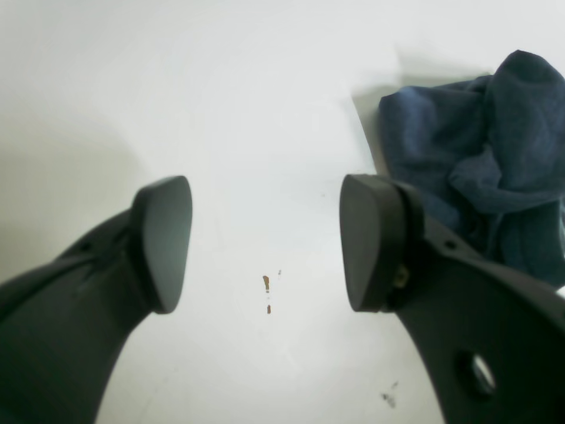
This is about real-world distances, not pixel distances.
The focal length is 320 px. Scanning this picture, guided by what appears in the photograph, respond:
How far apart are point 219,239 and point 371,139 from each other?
5.46 inches

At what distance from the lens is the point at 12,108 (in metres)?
0.153

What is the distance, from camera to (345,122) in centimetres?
23.5

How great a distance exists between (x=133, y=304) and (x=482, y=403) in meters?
0.084

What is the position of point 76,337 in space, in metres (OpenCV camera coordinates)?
(-0.044, 0.027, 0.066)

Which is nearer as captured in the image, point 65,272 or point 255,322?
point 65,272

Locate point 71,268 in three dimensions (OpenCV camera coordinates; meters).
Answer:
(-0.044, 0.012, 0.066)

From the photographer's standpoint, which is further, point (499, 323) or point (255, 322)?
point (255, 322)

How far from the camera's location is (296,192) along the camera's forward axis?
0.207m

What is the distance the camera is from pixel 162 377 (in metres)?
0.154

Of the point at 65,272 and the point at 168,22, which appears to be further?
the point at 168,22

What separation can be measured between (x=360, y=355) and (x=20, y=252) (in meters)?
0.192

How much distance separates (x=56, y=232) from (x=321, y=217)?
147 millimetres

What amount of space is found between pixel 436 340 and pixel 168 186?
8.3 centimetres

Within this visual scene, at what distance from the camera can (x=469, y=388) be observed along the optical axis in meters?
0.069

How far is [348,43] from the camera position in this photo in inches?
9.97

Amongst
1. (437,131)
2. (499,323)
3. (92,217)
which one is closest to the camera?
(499,323)

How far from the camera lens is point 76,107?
0.165 meters

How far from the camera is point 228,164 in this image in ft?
0.631

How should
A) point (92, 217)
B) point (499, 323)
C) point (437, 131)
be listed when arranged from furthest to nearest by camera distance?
point (437, 131) → point (92, 217) → point (499, 323)

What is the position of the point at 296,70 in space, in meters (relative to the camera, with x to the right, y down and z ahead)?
(0.010, -0.100, 0.227)

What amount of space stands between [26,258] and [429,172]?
0.259 metres

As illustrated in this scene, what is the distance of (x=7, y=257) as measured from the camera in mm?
139
